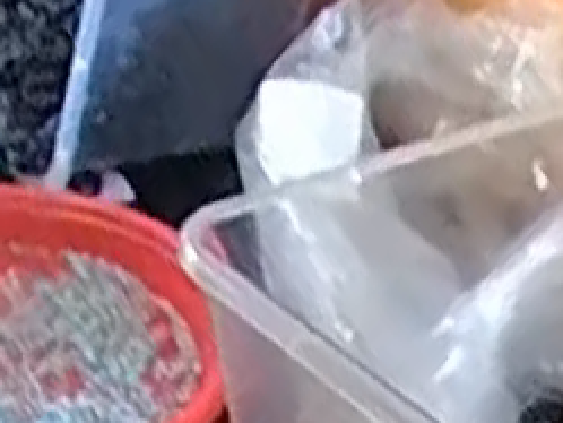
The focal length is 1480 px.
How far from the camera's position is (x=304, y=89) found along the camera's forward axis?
0.689m

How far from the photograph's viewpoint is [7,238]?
718mm

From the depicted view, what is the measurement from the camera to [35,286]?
68.1 cm

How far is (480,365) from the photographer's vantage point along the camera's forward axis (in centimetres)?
55.8

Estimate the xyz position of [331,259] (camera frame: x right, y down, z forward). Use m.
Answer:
(0.020, 0.019, 0.601)

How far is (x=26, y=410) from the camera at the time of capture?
58.6cm

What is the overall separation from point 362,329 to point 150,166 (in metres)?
0.225

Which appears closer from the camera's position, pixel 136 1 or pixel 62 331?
pixel 62 331

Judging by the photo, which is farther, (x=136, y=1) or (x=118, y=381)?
(x=136, y=1)

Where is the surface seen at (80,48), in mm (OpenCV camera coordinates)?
(-97, -79, 713)

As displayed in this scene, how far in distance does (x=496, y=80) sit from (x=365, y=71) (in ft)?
0.215

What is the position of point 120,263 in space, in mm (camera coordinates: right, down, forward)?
(-76, 24, 696)

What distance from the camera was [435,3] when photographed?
2.418 ft

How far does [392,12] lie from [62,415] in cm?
26.7

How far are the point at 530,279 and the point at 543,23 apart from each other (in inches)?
7.18

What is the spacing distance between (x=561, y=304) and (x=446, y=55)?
190 millimetres

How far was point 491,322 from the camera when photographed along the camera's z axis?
55.5 centimetres

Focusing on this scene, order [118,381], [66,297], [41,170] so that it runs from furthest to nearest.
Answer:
[41,170], [66,297], [118,381]

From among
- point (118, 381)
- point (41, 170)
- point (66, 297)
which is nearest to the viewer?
point (118, 381)

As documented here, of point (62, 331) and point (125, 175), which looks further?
point (125, 175)

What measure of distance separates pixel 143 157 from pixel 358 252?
21.5 centimetres

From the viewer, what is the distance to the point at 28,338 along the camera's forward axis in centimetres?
64.1

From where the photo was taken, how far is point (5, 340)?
25.14 inches
